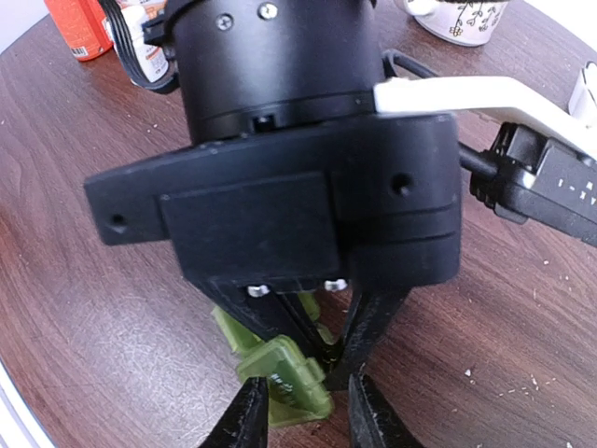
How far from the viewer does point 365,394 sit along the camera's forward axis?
77 mm

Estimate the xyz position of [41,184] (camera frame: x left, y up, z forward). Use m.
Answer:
(0.193, 0.028, 0.177)

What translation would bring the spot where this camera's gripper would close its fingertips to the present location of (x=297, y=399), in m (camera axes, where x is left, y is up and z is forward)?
(0.004, -0.010, 0.011)

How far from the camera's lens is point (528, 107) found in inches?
2.39

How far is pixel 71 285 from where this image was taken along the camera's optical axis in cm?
15.1

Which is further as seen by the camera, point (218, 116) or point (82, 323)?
point (82, 323)

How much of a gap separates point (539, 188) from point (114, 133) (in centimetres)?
24.1

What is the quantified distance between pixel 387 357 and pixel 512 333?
0.078 metres

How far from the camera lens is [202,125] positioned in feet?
0.223

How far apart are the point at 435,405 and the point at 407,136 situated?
0.149 meters

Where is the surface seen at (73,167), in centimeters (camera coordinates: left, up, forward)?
(16.4, 3.9, 18.2)

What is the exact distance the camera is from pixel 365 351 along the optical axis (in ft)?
0.327

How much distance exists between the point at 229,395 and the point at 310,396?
0.054 metres

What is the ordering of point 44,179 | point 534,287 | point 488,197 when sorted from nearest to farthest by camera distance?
point 488,197 < point 534,287 < point 44,179

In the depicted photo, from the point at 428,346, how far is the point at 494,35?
321 millimetres

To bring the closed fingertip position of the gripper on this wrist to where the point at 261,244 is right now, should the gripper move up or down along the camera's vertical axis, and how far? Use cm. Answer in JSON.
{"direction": "up", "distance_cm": 5.1}

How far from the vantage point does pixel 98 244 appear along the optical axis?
0.161 metres

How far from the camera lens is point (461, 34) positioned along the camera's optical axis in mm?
225

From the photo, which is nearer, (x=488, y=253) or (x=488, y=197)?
(x=488, y=197)

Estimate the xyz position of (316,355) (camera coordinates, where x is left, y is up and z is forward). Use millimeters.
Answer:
(-5, -49, 110)

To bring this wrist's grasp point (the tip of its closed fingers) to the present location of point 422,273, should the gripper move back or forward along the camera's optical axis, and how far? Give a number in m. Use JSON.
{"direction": "back", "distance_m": 0.043}

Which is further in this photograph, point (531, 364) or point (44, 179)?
point (44, 179)

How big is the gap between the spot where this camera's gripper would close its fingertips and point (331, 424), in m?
0.057

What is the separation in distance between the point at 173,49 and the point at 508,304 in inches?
7.71

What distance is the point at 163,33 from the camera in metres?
0.070

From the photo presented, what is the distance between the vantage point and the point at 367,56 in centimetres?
6.4

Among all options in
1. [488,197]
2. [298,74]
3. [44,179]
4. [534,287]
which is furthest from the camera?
[44,179]
